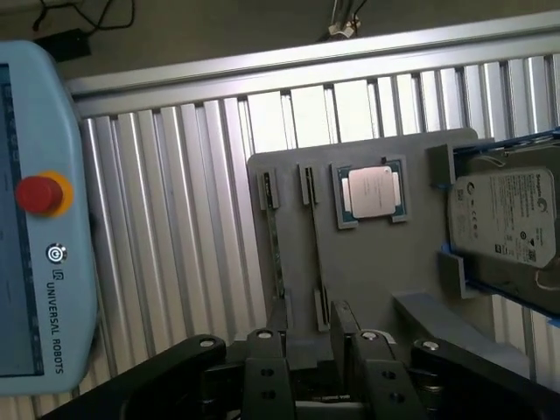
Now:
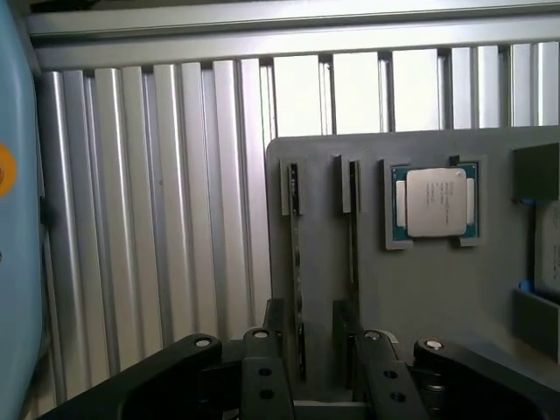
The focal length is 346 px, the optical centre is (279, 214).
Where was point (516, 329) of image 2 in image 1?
[441, 280]
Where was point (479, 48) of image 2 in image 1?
[398, 77]
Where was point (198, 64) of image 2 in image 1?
[192, 105]
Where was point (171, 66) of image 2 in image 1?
[173, 107]
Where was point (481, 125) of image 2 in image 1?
[404, 132]
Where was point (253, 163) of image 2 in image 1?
[239, 174]
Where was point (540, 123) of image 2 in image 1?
[447, 128]
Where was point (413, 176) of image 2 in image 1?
[353, 174]
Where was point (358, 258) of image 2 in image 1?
[317, 236]
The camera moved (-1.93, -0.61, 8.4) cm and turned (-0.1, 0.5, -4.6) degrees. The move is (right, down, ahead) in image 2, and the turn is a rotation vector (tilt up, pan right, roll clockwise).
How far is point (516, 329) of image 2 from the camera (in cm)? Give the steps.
In image 1: (441, 280)
Lens distortion: small
With the camera's turn undone = (441, 280) rotated by (0.1, -0.5, 4.6) degrees = (432, 292)
Parallax in x = 432 - 516 = -84 px
Pixels from centre = 432 - 279 = 153 px
Depth = (focal length · move right - pixels from centre · move ahead) / parallax = (346 · (-1.93) - 153 · 8.4) / (-84) = (-667.78 - 1285.2) / (-84) = -1952.98 / (-84) = 23.2 cm
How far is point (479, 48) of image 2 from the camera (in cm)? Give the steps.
In image 1: (398, 77)
Lens distortion: small
With the camera's turn undone = (398, 77) rotated by (0.1, -0.5, 4.6) degrees = (405, 87)
Parallax in x = 405 - 479 = -74 px
Pixels from centre = 405 - 279 = 126 px
Depth = (focal length · move right - pixels from centre · move ahead) / parallax = (346 · (-1.93) - 126 · 8.4) / (-74) = (-667.78 - 1058.4) / (-74) = -1726.18 / (-74) = 23.3 cm
